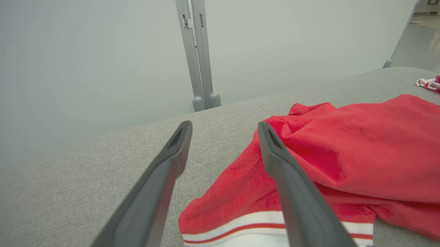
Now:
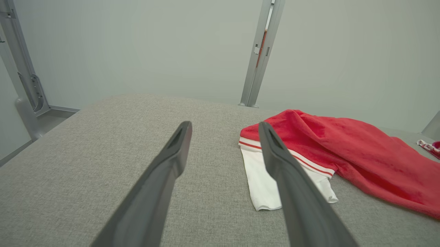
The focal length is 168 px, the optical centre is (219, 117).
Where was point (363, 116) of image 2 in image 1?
[332, 64]
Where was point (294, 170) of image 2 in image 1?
on the gripper
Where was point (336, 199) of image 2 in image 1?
out of view
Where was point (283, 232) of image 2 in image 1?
out of view
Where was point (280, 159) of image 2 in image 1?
on the gripper
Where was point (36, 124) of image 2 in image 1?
out of view
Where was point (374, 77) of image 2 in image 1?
[335, 15]
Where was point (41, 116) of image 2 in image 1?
out of view
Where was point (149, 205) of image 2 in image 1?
on the gripper
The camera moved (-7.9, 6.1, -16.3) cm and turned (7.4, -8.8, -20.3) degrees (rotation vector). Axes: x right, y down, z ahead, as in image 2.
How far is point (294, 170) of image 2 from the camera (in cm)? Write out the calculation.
Same point in image 1: it moves with the camera, so can't triangulate
Depth by eye ≈ 7.0 cm
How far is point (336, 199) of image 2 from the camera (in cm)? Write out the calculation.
Same point in image 1: out of view, so can't triangulate
Depth by eye ≈ 22.4 cm
